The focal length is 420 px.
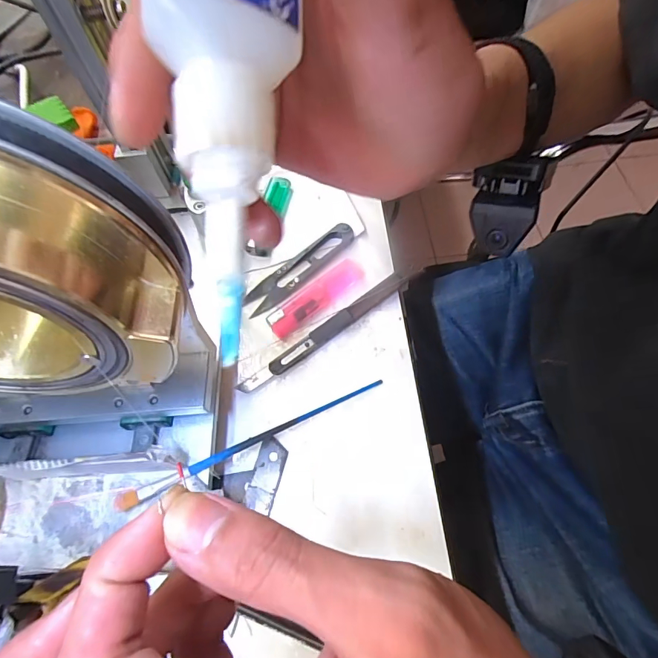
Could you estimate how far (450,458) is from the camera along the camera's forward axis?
1.433ft

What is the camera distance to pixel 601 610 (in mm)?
301

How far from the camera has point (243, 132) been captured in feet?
0.282

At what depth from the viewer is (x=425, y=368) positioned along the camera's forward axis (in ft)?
1.490

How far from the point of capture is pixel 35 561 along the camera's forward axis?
0.679ft

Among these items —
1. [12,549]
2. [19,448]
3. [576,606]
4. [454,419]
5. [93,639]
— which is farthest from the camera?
[454,419]

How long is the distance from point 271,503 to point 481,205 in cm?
20.2

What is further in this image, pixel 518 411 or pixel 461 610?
pixel 518 411

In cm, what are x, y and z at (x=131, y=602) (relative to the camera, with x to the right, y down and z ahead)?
(-4.6, 6.4, 9.7)

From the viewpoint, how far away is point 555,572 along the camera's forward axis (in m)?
0.318

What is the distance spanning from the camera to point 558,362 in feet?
1.114

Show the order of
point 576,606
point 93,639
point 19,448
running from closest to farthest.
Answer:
1. point 93,639
2. point 19,448
3. point 576,606

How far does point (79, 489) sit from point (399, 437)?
183 mm

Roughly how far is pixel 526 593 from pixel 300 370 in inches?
9.52

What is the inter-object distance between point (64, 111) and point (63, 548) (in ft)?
1.286

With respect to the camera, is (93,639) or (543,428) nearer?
(93,639)

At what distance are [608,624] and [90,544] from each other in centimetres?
34.8

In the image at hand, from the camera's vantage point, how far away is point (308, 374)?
0.278 meters

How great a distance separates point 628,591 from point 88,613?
353 mm

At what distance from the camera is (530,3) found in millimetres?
851

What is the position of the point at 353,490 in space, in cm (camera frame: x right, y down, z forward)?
(1.4, 9.4, 24.2)

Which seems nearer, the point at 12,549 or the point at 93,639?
the point at 93,639

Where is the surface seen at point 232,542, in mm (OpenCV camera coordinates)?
(-23, 52, 101)
